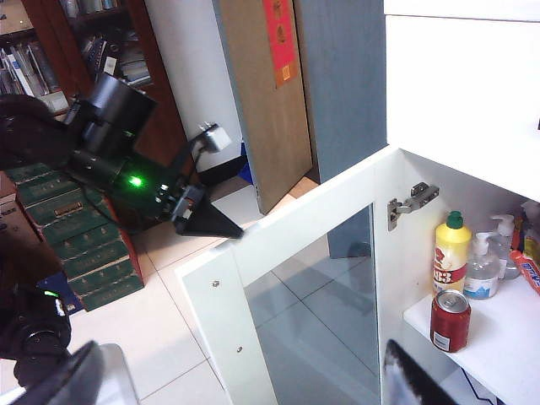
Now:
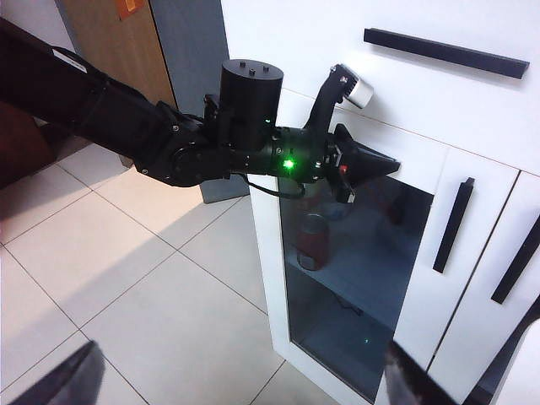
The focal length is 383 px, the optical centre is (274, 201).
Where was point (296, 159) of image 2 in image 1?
moved
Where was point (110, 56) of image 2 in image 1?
[264, 119]
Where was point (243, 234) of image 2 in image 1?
hidden
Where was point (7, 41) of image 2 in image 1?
moved
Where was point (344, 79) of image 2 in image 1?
moved
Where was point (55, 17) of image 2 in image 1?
[224, 85]
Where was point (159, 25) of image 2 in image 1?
[311, 95]
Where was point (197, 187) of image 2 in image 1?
[325, 241]
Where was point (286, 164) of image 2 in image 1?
moved
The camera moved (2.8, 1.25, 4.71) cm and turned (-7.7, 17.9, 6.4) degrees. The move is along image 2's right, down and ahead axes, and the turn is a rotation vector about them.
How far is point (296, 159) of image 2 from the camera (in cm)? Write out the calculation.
Match in image 1: it moved, so can't triangulate
Depth by eye ≈ 39.4 cm
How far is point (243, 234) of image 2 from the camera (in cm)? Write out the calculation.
Match in image 1: hidden, so can't triangulate
Depth by eye ≈ 154.7 cm
